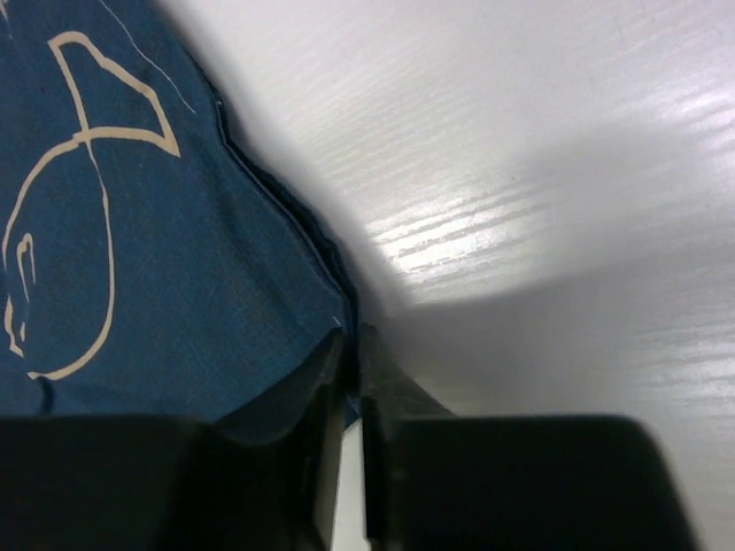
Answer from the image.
Prompt: Would you say the point at (338, 278) lies more than 7 centimetres from where the camera is? Reply YES or NO.
Response: YES.

Prompt: Compute the depth of the point at (317, 375) in camera coordinates. Measure in centimetres.
Response: 10.0

Prompt: Estimate the distance that separates the point at (206, 272) and the point at (317, 375). Measure in centimetres.
Response: 10.0

